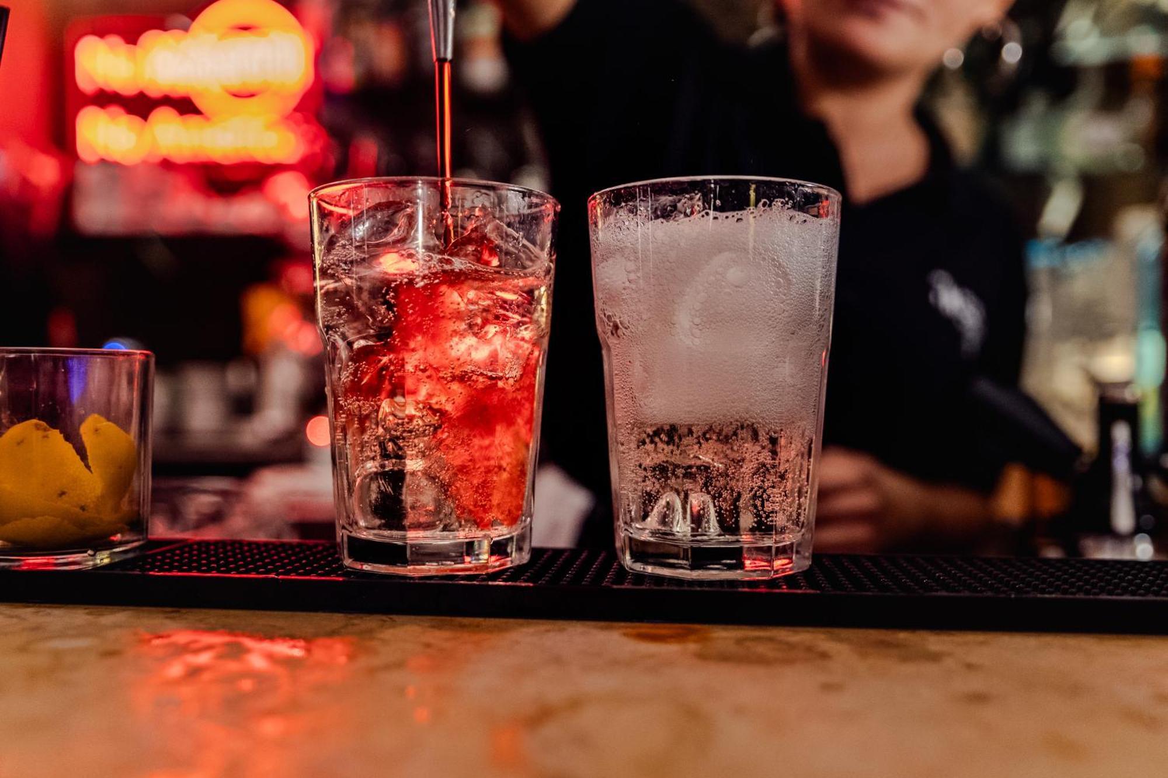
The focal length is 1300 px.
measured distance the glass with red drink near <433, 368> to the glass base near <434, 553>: 6.1 centimetres
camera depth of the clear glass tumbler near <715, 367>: 42.2 centimetres
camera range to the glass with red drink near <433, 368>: 43.2 centimetres
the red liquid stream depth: 44.4 centimetres
